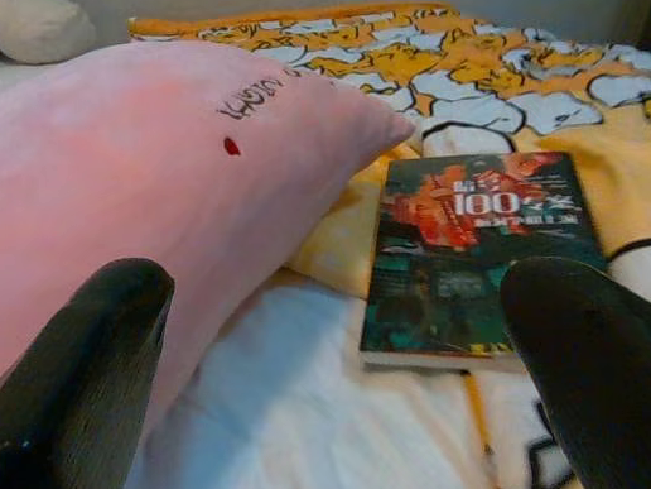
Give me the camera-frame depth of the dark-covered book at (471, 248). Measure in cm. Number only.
34.4
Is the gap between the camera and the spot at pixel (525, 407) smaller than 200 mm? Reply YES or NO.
NO
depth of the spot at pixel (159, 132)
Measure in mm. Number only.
231
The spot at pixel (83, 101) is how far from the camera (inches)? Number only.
9.5
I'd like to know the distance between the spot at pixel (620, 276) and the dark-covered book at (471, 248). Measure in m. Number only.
0.085
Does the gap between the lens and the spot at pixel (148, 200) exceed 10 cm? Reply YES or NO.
YES
